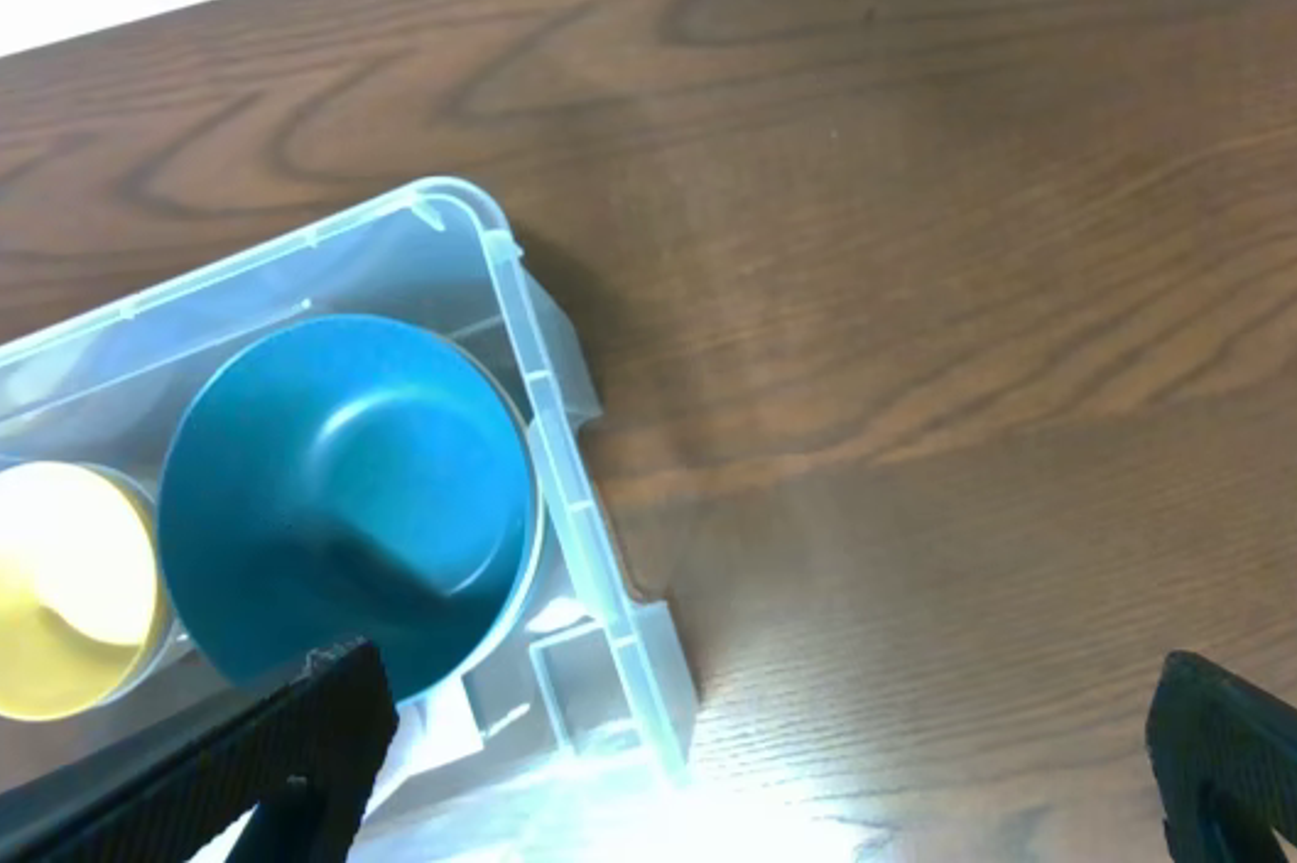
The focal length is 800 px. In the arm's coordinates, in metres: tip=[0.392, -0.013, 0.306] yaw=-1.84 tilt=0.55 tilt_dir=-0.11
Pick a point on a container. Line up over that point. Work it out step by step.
Container: at (577, 695)
Spot straight below the gripper: (819, 556)
Gap right in the picture: about -0.125 m
Gap up in the picture: about -0.073 m
Picture right, in the arm's axes = (cos(yaw), sin(yaw)) = (cos(-1.84), sin(-1.84)) = (-0.266, -0.964)
Picture up, in the arm's axes = (-sin(yaw), cos(yaw)) = (0.964, -0.266)
Move = gap right * picture right + gap up * picture up = -0.125 * (-0.266, -0.964) + (-0.073) * (0.964, -0.266) = (-0.037, 0.140) m
Goal = tip + move = (0.392, -0.013) + (-0.037, 0.140) = (0.355, 0.127) m
Length of the move = sqrt((-0.037)^2 + 0.140^2) = 0.145 m
Already lined up (within 0.02 m)? 0.145 >= 0.02, so no
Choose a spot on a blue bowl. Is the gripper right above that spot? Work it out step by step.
Blue bowl: at (349, 511)
Spot straight below the gripper: (819, 556)
Gap right in the picture: about -0.233 m
Gap up in the picture: about 0.021 m
Picture right, in the arm's axes = (cos(yaw), sin(yaw)) = (cos(-1.84), sin(-1.84)) = (-0.266, -0.964)
Picture up, in the arm's axes = (-sin(yaw), cos(yaw)) = (0.964, -0.266)
Move = gap right * picture right + gap up * picture up = -0.233 * (-0.266, -0.964) + 0.021 * (0.964, -0.266) = (0.082, 0.219) m
Goal = tip + move = (0.392, -0.013) + (0.082, 0.219) = (0.474, 0.206) m
Length of the move = sqrt(0.082^2 + 0.219^2) = 0.234 m
Lined up (within 0.02 m)? 0.234 >= 0.02, so no
